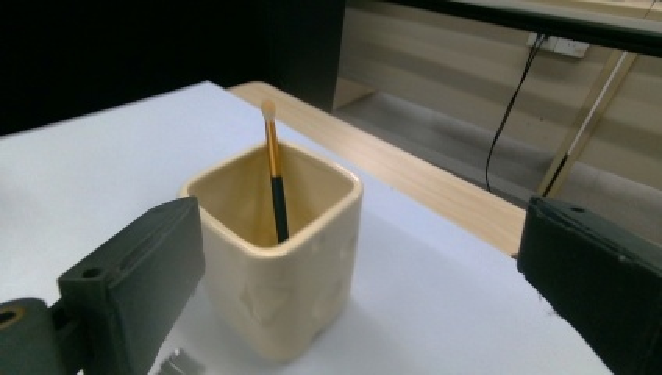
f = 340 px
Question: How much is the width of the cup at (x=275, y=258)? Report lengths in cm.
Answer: 12.1 cm

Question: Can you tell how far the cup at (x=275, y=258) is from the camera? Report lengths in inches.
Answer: 6.0 in

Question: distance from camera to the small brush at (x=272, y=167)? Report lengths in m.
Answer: 0.215 m

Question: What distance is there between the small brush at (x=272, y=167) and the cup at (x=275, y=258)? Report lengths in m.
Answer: 0.079 m

